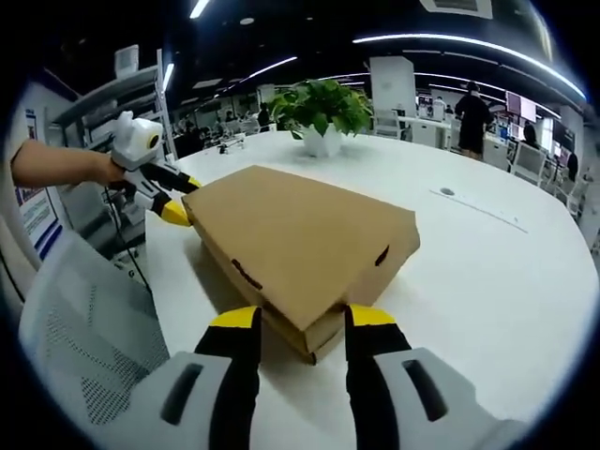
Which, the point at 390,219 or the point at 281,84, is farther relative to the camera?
the point at 281,84

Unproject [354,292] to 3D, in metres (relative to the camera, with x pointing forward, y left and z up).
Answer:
(0.115, -0.034, -0.044)

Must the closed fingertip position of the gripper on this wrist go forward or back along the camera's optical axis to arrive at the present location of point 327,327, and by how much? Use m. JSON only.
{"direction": "back", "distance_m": 0.023}

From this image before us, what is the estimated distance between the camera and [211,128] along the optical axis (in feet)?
17.89

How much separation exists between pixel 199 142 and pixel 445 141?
147.03 inches

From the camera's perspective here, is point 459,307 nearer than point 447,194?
Yes

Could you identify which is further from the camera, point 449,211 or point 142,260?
point 142,260

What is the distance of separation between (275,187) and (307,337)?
186 mm

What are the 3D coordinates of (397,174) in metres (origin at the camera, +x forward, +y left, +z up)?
(0.501, -0.272, 0.132)

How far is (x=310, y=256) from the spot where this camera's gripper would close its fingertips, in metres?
0.03

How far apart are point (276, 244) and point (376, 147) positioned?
80.3cm

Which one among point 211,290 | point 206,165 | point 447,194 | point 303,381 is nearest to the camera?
point 303,381

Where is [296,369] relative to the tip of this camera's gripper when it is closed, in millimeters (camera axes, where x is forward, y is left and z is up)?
(15, 15, -79)

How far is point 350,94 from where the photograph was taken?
1.831 feet

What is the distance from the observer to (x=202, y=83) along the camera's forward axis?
441.2 cm

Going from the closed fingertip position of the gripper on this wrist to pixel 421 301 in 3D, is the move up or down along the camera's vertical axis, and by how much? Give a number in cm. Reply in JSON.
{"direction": "down", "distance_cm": 3.6}

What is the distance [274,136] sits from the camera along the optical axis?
4.535 ft

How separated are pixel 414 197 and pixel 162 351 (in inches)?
20.45

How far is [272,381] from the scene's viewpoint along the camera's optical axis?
0.13 meters

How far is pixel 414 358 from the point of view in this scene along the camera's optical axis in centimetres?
4.9

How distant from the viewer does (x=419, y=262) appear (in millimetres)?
232

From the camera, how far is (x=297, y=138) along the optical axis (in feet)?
2.58

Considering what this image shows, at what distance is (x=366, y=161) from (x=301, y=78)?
615.0 cm

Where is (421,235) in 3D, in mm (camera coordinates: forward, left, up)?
(276, -194, -23)

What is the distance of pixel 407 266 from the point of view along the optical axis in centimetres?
23.0

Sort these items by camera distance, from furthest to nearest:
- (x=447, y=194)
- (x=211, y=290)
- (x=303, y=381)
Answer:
(x=447, y=194), (x=211, y=290), (x=303, y=381)

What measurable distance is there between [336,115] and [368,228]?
54.1 cm
